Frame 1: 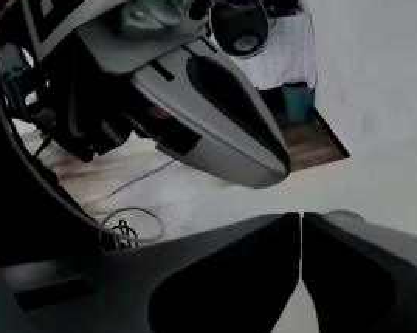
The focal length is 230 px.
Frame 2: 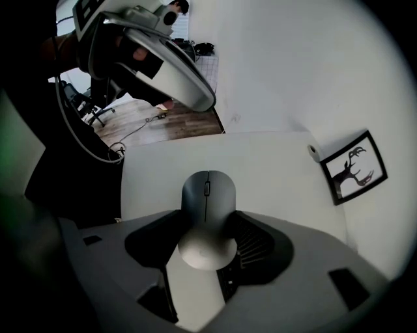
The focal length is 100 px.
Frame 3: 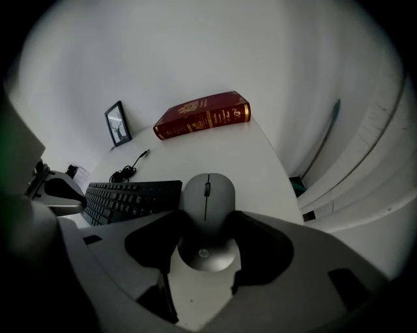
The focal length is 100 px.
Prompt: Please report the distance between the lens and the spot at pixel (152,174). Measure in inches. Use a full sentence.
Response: The spot at pixel (152,174) is at a depth of 7.9 inches.

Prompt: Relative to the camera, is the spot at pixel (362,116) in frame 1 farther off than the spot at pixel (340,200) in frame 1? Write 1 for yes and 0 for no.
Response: 1

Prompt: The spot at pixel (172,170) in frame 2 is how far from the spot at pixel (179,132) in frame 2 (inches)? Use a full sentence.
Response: The distance separating the spot at pixel (179,132) in frame 2 and the spot at pixel (172,170) in frame 2 is roughly 44.6 inches.

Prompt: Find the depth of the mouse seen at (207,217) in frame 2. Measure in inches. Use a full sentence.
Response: The camera is separated from the mouse seen at (207,217) in frame 2 by 3.4 inches.

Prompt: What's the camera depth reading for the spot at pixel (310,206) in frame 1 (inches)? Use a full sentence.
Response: The distance from the camera to the spot at pixel (310,206) in frame 1 is 9.0 inches.

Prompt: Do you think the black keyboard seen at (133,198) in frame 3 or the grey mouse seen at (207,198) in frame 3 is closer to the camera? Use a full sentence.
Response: Depth-wise, of the black keyboard seen at (133,198) in frame 3 and the grey mouse seen at (207,198) in frame 3, the nearer is the grey mouse.

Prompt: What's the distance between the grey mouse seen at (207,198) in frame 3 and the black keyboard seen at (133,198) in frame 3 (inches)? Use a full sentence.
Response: The 3D distance between the grey mouse seen at (207,198) in frame 3 and the black keyboard seen at (133,198) in frame 3 comes to 5.5 inches.

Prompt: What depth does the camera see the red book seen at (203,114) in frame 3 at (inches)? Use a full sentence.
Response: The camera is separated from the red book seen at (203,114) in frame 3 by 9.1 inches.

